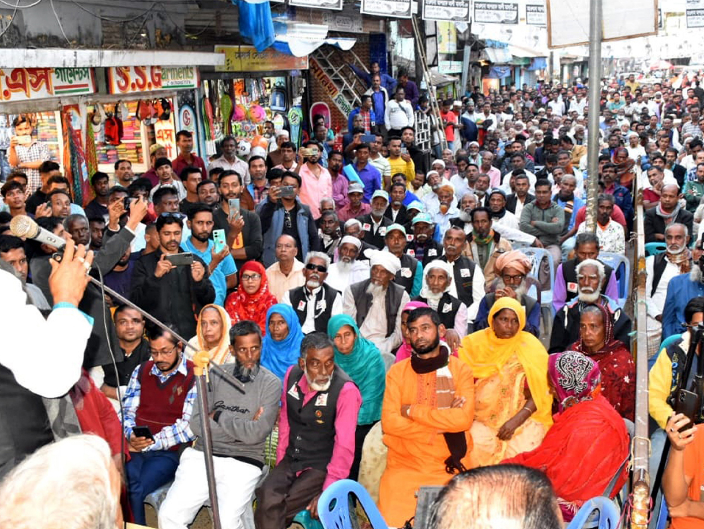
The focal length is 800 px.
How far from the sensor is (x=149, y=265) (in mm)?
5765

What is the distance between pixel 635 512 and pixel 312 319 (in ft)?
11.1

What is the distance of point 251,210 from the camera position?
27.0ft

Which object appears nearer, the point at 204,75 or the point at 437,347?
the point at 437,347

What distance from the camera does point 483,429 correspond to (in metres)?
4.77

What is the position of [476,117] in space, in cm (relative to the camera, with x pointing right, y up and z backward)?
(311, 367, -2003)

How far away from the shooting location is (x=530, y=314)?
20.2 ft

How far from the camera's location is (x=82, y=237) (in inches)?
233

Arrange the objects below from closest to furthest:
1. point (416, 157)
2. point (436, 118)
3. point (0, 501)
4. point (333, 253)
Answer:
point (0, 501) < point (333, 253) < point (416, 157) < point (436, 118)

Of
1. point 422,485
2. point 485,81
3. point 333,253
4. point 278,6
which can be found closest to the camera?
point 422,485

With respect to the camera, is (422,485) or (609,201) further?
(609,201)

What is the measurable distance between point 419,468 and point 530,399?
0.84 metres

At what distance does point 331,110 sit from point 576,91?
60.2 feet

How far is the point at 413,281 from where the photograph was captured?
6.77 m

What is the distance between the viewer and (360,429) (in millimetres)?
5035

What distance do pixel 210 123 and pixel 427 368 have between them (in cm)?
849

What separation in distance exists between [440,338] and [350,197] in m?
4.73

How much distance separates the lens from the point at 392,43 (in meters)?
18.0

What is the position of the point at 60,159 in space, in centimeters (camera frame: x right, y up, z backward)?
(-319, 115, -863)

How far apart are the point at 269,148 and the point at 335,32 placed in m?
3.52

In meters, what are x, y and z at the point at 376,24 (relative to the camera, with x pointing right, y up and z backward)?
(0.51, 4.99, -16.65)

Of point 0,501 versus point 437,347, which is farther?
point 437,347

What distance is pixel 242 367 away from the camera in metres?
4.79
